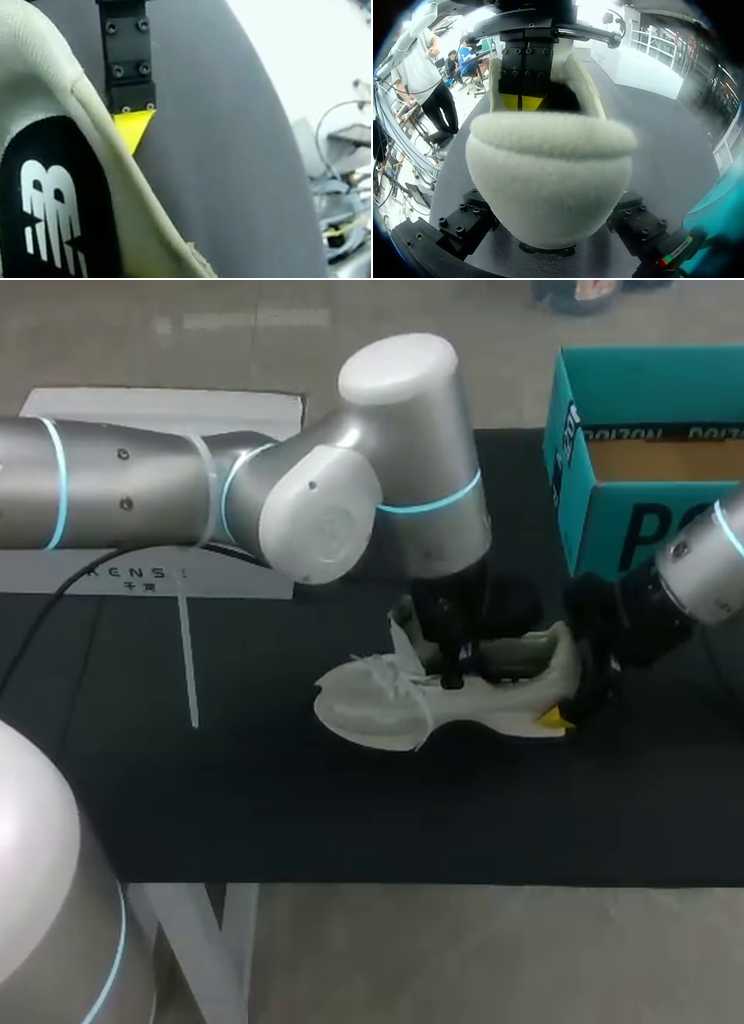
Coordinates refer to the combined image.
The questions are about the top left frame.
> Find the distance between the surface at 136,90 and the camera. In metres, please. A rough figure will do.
Close to 0.12 m.
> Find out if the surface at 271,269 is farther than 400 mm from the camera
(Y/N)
N
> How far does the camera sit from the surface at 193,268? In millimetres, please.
The surface at 193,268 sits about 85 mm away.
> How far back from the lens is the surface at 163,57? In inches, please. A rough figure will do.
8 in from the camera.
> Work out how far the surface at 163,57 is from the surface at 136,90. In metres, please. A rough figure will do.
My estimate is 0.11 m.
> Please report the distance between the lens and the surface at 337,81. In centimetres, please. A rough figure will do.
About 172 cm from the camera.
